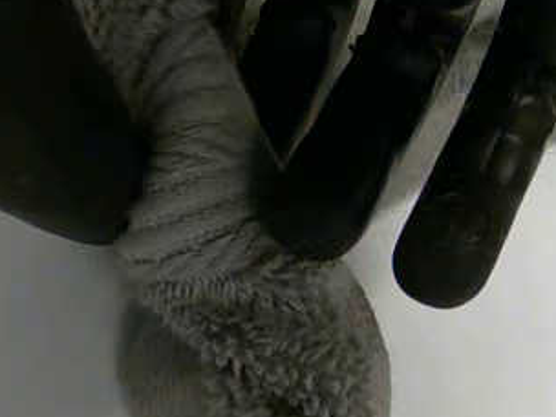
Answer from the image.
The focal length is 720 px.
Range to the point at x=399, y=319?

about 170 mm

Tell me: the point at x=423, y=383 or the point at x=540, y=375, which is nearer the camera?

the point at x=423, y=383

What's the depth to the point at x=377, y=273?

about 171 mm

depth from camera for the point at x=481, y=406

about 175 mm

